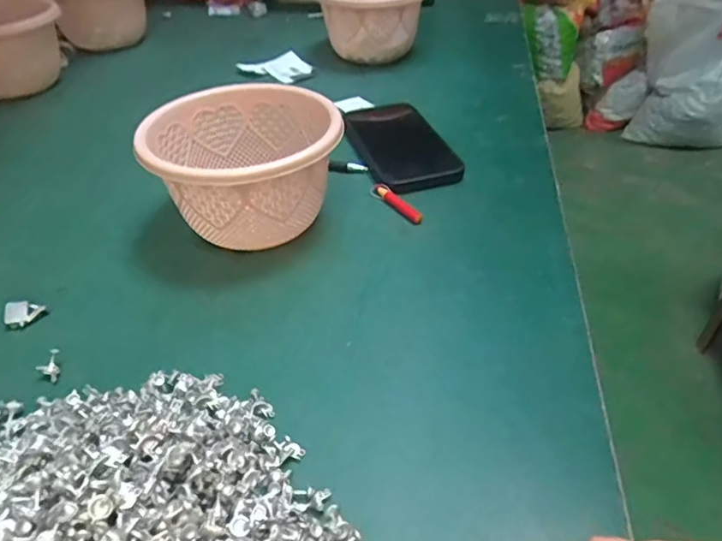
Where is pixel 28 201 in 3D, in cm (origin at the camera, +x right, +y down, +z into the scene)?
(-29.6, -6.2, 49.9)

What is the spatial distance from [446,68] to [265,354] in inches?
16.73

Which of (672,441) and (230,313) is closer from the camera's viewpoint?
(230,313)

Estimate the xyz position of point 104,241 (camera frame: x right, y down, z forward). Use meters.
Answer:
(-0.205, -0.023, 0.445)

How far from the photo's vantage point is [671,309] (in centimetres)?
143.2

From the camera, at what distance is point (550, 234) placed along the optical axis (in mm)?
431

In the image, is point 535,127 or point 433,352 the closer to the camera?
point 433,352

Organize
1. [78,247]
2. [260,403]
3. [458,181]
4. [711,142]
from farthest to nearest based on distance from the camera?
[711,142] → [458,181] → [78,247] → [260,403]

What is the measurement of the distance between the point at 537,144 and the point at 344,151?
0.192 m

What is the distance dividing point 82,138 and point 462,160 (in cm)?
40.0

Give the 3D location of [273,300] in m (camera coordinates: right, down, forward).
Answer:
(-0.061, 0.021, 0.387)

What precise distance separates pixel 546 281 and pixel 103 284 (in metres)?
0.321

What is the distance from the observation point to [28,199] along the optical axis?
1.645ft

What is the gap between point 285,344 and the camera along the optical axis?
1.158ft

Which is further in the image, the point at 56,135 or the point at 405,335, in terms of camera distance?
the point at 56,135

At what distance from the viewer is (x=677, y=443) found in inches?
42.22

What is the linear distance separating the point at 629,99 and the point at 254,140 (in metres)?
2.212

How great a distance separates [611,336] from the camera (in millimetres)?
1266

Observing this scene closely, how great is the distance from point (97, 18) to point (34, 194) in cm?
36.3

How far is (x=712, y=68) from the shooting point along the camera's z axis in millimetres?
2100

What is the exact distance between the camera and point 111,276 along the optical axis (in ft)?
1.345

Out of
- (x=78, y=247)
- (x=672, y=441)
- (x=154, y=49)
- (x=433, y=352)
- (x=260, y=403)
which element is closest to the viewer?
(x=260, y=403)

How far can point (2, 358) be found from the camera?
1.168 feet
